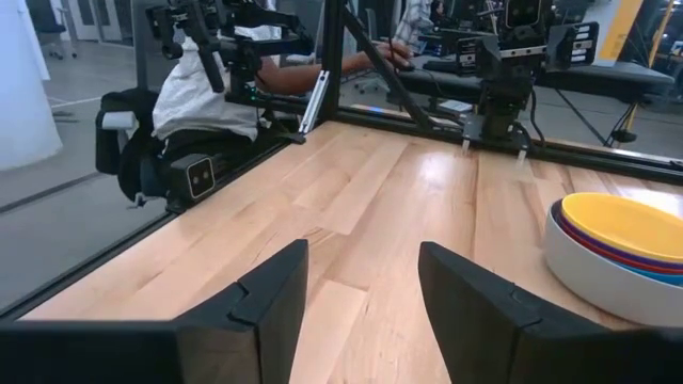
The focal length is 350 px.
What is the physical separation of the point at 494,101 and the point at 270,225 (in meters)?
0.527

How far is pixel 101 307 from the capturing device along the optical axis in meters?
0.288

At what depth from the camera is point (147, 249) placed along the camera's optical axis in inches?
14.08

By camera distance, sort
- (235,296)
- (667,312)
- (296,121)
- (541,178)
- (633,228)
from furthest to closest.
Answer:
(296,121) > (541,178) > (633,228) > (667,312) > (235,296)

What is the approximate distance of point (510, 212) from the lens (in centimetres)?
48.2

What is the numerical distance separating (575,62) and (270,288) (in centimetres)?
58.0

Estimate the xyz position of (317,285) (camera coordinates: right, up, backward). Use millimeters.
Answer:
(-22, -88, -331)

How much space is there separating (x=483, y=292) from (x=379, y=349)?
22.8 centimetres

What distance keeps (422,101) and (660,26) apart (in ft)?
2.421

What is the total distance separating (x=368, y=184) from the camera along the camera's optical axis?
0.529 m

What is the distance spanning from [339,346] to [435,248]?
20.6 centimetres

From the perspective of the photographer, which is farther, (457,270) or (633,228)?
(633,228)

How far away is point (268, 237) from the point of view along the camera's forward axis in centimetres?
39.2

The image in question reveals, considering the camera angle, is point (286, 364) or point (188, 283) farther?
point (188, 283)

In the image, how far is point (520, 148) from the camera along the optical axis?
0.670 m

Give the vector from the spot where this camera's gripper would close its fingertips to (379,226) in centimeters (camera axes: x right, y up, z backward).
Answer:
(3.7, -2.2, -32.0)

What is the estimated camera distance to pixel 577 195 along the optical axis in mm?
379

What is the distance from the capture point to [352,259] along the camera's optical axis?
369 millimetres

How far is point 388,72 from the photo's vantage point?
735 mm

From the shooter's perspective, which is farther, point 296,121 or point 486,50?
point 296,121

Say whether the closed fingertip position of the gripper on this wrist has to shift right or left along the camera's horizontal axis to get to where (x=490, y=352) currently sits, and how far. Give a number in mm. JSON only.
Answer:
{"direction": "right", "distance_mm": 18}

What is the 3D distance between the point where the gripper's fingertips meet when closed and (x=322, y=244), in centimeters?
28.3

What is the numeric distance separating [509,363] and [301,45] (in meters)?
0.842

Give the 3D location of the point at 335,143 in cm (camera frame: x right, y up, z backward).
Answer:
(-1.0, 9.8, -67.5)

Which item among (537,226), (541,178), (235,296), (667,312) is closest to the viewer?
(235,296)

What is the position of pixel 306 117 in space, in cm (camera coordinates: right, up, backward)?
(-7.2, 16.2, -73.7)

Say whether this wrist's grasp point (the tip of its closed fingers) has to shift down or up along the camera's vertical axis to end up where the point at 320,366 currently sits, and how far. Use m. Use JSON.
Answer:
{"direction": "down", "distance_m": 0.110}
